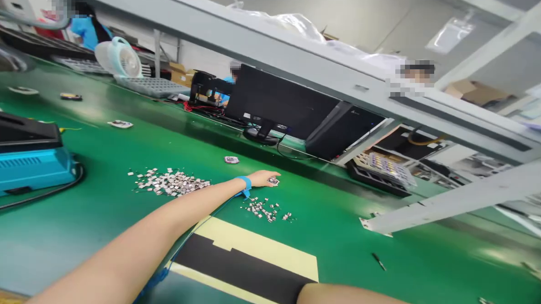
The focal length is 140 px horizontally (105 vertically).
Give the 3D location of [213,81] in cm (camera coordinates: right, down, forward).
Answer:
(-27.6, -44.7, 65.9)

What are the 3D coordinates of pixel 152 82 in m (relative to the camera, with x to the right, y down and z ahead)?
(-0.675, -0.527, 0.746)

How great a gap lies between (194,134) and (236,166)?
51.6 centimetres

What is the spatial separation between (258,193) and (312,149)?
1.561ft

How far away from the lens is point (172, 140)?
462mm

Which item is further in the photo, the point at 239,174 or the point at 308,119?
the point at 308,119

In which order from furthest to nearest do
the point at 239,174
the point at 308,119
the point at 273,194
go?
the point at 308,119, the point at 239,174, the point at 273,194

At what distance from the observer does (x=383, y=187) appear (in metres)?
0.76

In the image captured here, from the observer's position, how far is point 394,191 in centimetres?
76.9

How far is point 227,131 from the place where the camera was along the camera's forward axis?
2.509ft

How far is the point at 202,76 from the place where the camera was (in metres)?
0.64

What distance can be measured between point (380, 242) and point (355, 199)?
168 millimetres

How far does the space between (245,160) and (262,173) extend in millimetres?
134

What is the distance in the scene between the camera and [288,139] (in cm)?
86.0

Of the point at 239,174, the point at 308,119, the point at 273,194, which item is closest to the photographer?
the point at 273,194

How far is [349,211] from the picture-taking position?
1.577ft

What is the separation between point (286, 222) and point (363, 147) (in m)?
0.62

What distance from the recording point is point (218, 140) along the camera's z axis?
799 mm

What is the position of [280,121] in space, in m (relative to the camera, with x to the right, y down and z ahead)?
(0.043, -0.201, 0.706)

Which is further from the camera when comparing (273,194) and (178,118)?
(178,118)

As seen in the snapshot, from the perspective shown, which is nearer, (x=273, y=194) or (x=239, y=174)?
(x=273, y=194)

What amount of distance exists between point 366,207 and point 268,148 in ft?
1.55

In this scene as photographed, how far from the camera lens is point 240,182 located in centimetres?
33.6
